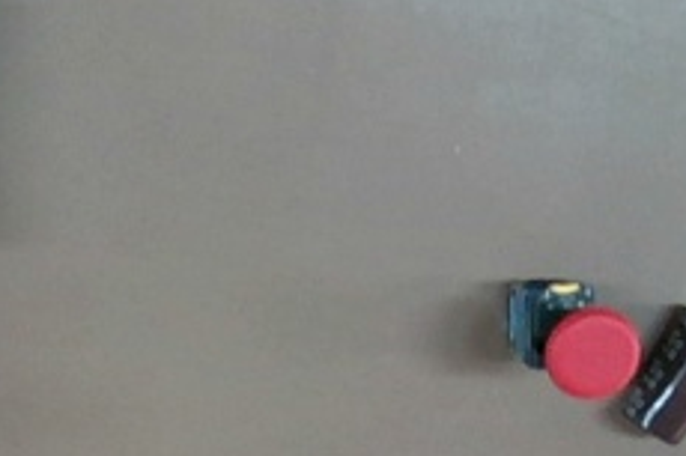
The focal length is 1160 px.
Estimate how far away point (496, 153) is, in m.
0.521
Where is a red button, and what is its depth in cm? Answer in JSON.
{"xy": [598, 341], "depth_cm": 46.7}
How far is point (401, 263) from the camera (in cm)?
53.4
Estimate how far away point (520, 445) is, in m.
0.559
